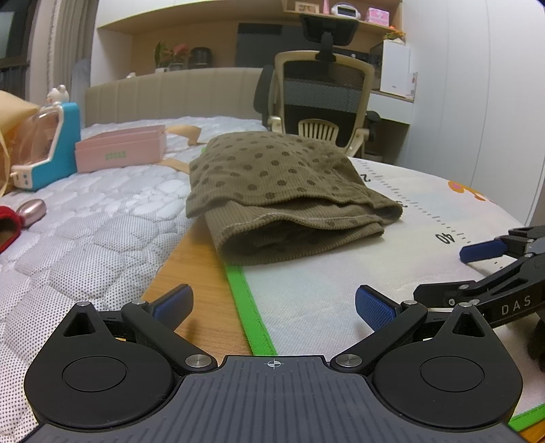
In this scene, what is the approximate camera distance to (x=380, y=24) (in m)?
1.376

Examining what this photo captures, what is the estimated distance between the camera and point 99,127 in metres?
1.235

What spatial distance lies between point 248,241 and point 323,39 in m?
1.060

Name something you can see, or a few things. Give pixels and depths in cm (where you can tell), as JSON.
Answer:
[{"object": "office chair", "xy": [326, 101], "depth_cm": 110.8}, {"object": "pink box", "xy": [119, 153], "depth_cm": 44.0}, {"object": "wooden board", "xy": [194, 272], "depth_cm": 19.5}, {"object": "white mat", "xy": [340, 286], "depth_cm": 18.9}, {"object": "blue-and-clear toy", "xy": [44, 149]}, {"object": "quilted mattress", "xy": [86, 235], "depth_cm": 22.4}]

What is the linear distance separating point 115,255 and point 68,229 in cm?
9.9

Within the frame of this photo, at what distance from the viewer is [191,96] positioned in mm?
1402

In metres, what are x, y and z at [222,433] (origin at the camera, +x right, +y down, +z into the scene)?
(-0.010, 0.041, 0.037)

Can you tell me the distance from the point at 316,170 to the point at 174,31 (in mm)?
2215

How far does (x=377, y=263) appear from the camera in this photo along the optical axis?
21.6cm

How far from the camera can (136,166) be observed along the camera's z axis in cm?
44.8

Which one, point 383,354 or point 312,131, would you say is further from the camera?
point 312,131

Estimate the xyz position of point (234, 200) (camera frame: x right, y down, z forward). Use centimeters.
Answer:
(-3.5, -2.4, 23.0)

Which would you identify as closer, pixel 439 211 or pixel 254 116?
pixel 439 211

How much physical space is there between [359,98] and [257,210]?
1111 millimetres

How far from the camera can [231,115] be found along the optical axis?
1.445 meters

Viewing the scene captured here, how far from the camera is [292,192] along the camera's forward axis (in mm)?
243

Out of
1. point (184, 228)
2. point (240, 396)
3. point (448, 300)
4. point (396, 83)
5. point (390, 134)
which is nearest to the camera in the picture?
point (240, 396)

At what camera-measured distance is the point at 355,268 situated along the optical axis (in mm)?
209
